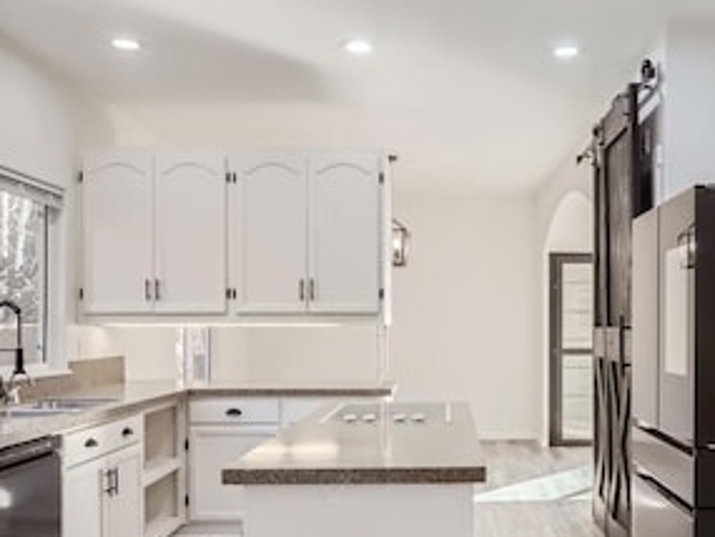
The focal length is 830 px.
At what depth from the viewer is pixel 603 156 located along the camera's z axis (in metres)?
4.80

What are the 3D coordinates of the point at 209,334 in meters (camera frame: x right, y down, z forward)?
(-1.11, 0.53, 6.61)

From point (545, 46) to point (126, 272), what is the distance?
283 cm

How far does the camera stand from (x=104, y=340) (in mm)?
5604

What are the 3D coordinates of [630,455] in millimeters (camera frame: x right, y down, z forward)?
(1323, 903, 3796)

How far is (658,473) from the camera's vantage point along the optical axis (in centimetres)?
314

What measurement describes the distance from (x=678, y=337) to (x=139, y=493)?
2919 millimetres

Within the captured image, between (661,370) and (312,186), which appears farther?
(312,186)

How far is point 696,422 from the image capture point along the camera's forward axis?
8.78ft

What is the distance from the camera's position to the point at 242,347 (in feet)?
27.6

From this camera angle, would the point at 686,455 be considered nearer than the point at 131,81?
Yes

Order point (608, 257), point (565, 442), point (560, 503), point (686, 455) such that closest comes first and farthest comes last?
1. point (686, 455)
2. point (608, 257)
3. point (560, 503)
4. point (565, 442)

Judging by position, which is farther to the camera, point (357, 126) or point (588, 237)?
point (588, 237)

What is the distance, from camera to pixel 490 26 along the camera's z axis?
12.7 feet

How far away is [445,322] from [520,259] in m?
1.07

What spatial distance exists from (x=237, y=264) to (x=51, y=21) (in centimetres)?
170

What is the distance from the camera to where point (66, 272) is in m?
5.12

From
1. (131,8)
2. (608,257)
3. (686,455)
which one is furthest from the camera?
(608,257)

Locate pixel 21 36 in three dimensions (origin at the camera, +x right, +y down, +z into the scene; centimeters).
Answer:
(-158, -110, 433)

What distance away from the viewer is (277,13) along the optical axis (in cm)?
385

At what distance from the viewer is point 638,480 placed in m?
3.48

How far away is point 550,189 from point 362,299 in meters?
3.51

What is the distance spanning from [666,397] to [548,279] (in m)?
5.36
